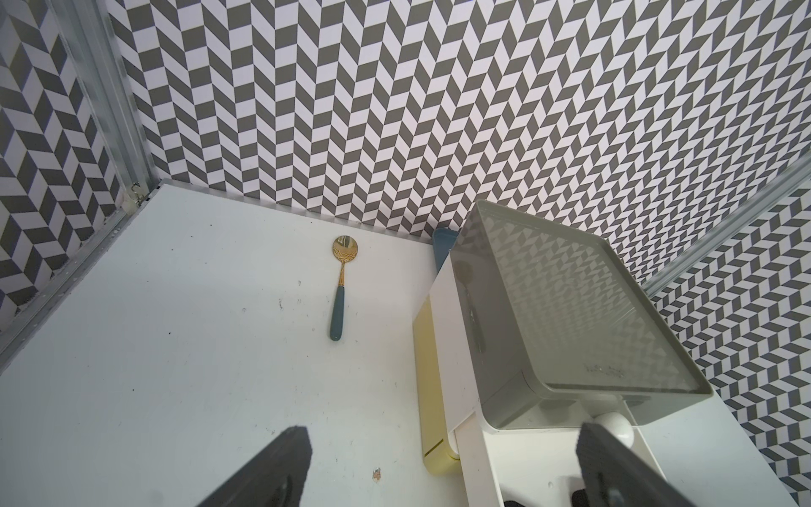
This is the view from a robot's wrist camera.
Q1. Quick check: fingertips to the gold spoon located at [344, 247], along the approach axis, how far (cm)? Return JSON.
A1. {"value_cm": 38.6}

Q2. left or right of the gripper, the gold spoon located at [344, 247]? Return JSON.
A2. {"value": "left"}

